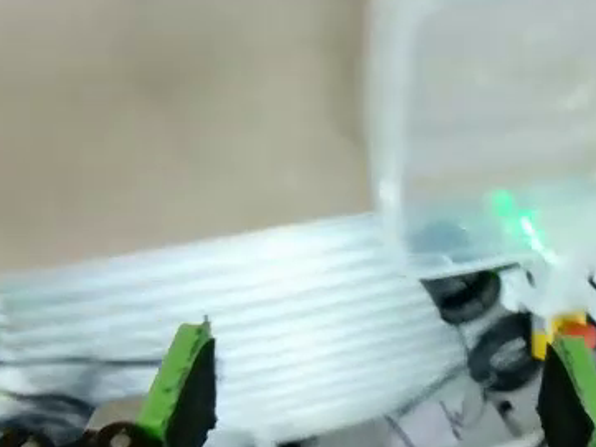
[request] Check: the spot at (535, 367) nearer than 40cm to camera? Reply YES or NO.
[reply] NO
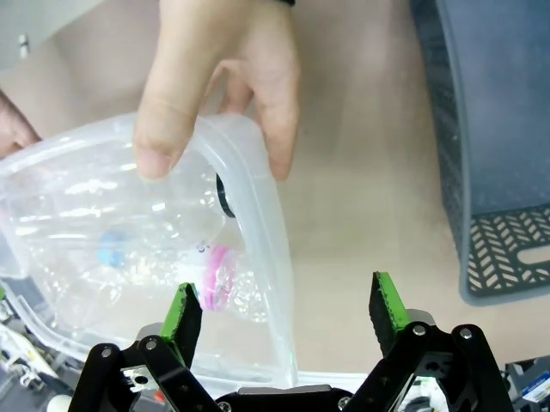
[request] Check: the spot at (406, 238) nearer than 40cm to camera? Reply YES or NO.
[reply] YES
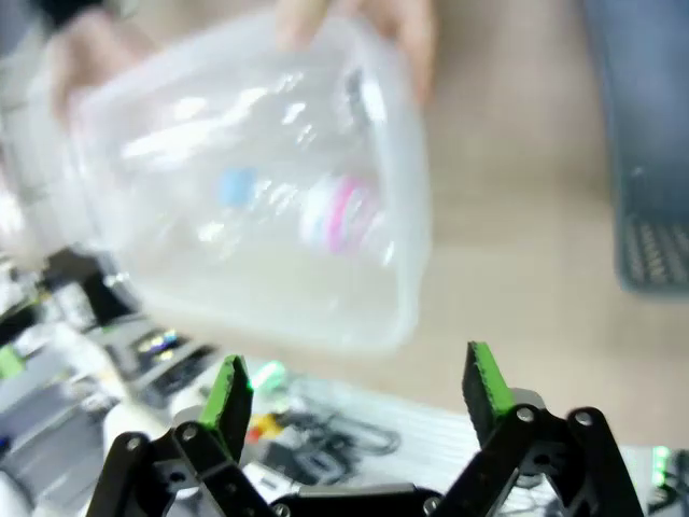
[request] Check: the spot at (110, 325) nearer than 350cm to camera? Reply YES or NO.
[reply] YES
